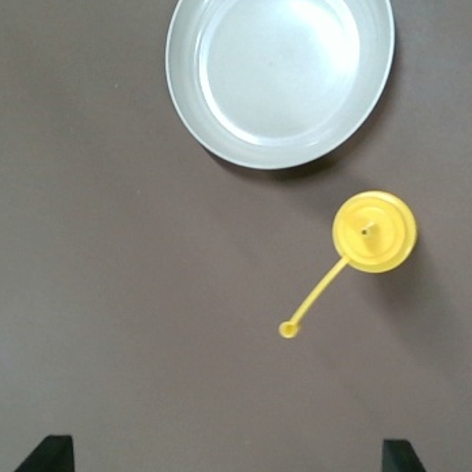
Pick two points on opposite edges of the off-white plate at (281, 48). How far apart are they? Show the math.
Physical size: about 19.8 cm
Edges: (166, 50), (392, 50)
Apparent size = 392 - 166 = 226 px
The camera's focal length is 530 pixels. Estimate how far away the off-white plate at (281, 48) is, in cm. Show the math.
Depth = focal length * physical size / apparent size = 530 * 19.8 / 226 = 46.4 cm
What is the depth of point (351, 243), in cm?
31.4
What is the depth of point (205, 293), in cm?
49.7
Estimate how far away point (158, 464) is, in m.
0.524
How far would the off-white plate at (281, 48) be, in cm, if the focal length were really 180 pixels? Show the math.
Depth = focal length * physical size / apparent size = 180 * 19.8 / 226 = 15.8 cm
